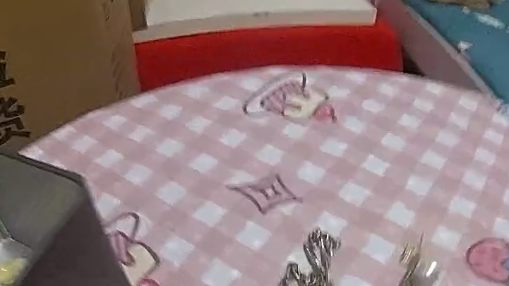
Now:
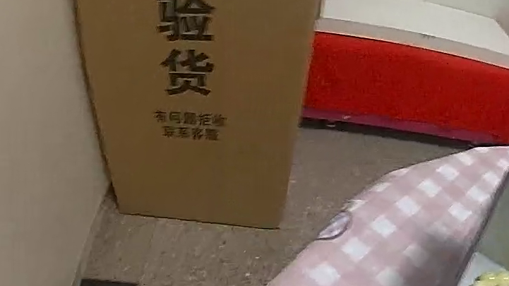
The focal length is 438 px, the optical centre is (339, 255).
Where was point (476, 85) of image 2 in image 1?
[326, 50]
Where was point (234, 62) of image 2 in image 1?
[41, 97]
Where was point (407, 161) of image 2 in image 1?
hidden
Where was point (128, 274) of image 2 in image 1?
out of view
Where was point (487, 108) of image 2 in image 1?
hidden
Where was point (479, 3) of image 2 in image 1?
out of view
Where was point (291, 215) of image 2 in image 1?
hidden
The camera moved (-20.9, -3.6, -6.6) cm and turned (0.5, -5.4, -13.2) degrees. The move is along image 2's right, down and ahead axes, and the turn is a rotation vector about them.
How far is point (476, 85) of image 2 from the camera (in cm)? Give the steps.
Match in image 1: (326, 50)
Lens distortion: too large to triangulate
Estimated depth ≈ 118.1 cm
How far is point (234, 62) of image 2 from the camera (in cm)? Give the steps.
Match in image 1: (41, 97)
Lens distortion: too large to triangulate
Estimated depth ≈ 73.3 cm
